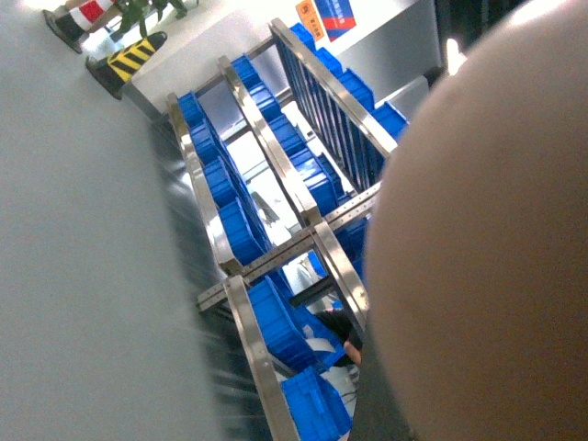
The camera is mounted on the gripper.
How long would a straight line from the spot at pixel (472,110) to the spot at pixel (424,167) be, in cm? about 1.2 centimeters
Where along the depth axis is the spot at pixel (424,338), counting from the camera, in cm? about 6.6 centimeters
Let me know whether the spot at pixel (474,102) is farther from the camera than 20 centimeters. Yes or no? no
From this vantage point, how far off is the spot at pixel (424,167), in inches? about 2.7 inches
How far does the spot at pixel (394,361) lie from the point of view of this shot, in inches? about 2.9 inches
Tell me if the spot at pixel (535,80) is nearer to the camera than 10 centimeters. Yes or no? yes
